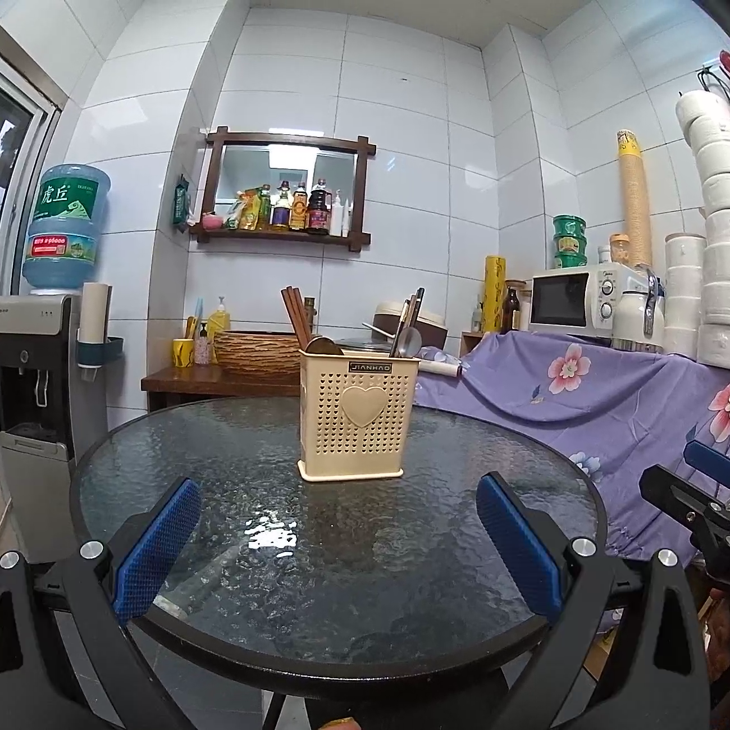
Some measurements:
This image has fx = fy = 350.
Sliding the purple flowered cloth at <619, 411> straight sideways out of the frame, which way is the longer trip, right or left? left
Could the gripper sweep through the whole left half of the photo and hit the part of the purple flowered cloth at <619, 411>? no
